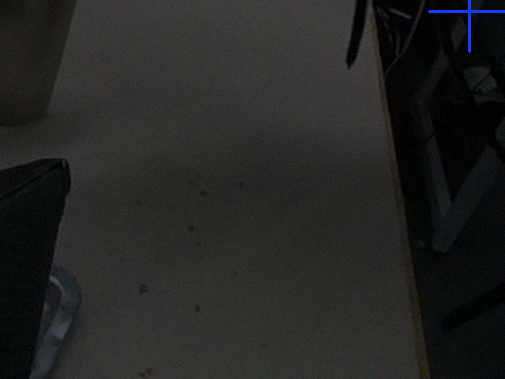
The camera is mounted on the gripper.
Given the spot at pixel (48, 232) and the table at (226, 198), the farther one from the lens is the table at (226, 198).
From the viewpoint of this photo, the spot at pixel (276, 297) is three hundred thirty-eight millimetres away.
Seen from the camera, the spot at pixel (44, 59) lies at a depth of three hundred seventy millimetres.
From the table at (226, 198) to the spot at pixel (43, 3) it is one hundred thirty-six millimetres.
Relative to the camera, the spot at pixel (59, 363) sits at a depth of two hundred seventy-four millimetres.
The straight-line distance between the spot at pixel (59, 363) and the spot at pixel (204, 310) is sixty-nine millimetres.
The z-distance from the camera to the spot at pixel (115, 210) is three hundred fifty-five millimetres.
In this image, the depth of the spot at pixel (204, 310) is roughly three hundred nineteen millimetres.
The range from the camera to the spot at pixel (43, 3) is three hundred thirty-nine millimetres.
